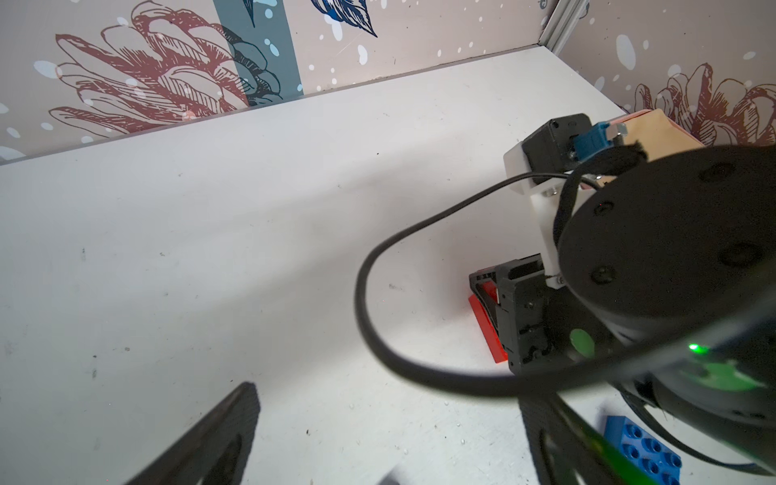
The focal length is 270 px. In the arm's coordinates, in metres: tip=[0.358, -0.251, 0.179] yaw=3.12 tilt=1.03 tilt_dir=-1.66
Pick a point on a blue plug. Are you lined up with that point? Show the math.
Blue plug: at (587, 142)
Going straight down, the gripper lands at: (363, 408)
Gap right in the picture ≈ 0.112 m
Gap up in the picture ≈ 0.116 m
Picture right, in the arm's axes = (cos(yaw), sin(yaw)) = (cos(3.12), sin(3.12)) = (-1.000, 0.022)
Picture up, in the arm's axes = (-sin(yaw), cos(yaw)) = (-0.022, -1.000)
Move = gap right * picture right + gap up * picture up = 0.112 * (-1.000, 0.022) + 0.116 * (-0.022, -1.000) = (-0.115, -0.114) m
New position = tip + move = (0.358, -0.251) + (-0.115, -0.114) = (0.243, -0.365) m
Distance to move = sqrt((-0.115)^2 + (-0.114)^2) = 0.162 m
Lined up (within 0.02 m)? 0.162 >= 0.02, so no
